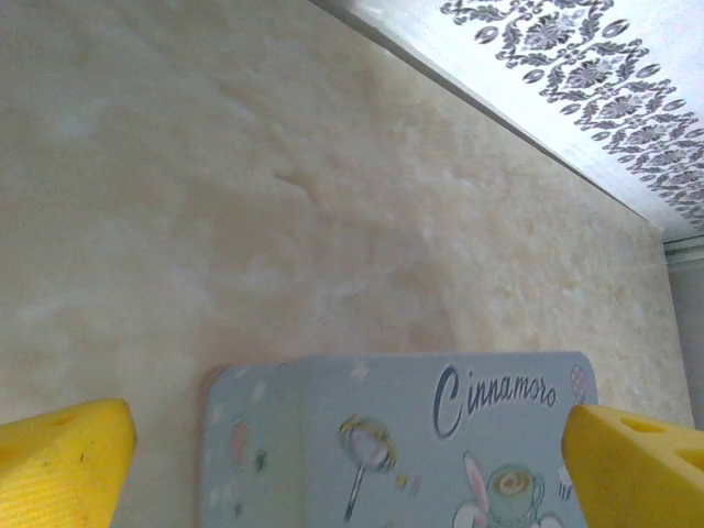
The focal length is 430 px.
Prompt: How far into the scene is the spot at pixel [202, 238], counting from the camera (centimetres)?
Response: Its depth is about 17.9 centimetres.

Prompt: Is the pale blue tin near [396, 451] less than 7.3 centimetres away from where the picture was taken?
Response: no

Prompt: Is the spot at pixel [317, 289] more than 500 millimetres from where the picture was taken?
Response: no

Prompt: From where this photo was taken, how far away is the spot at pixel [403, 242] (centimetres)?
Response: I'd say 25.6 centimetres.

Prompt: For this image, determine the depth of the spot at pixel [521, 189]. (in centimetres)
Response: It's 36.2 centimetres away.

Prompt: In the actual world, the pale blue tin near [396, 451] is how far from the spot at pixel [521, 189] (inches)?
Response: About 11.7 inches.

